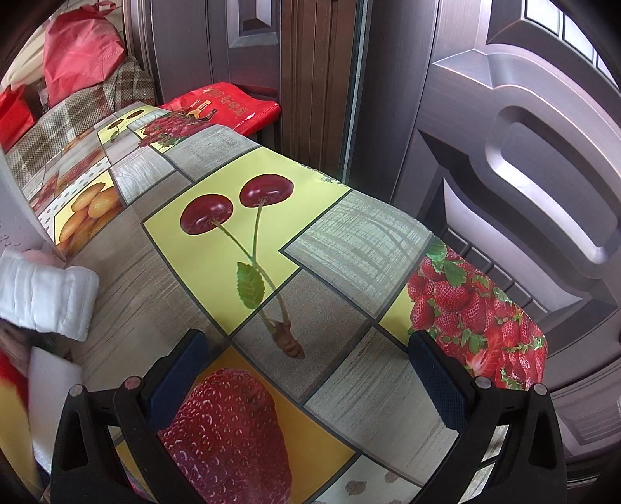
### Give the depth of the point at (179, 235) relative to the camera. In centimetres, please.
14.3 cm or so.

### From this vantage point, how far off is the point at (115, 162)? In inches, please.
Approximately 8.2 in.

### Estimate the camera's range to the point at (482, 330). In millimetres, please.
I'd say 108 mm.

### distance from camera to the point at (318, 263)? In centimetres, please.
Approximately 13.0 cm.

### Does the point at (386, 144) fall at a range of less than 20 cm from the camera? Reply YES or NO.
NO

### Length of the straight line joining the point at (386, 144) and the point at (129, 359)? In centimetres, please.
Estimated: 44.1 cm.

